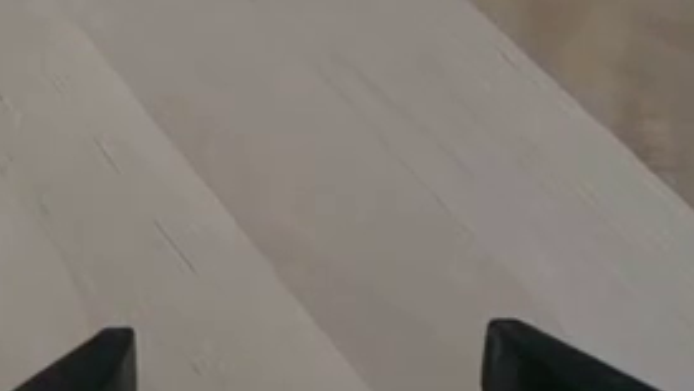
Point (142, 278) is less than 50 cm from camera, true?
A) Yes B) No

A

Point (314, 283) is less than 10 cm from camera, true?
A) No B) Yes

A

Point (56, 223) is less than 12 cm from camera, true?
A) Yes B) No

B

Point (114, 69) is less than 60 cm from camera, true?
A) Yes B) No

A

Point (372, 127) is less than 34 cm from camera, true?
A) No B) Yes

B

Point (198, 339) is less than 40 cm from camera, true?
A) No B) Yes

B

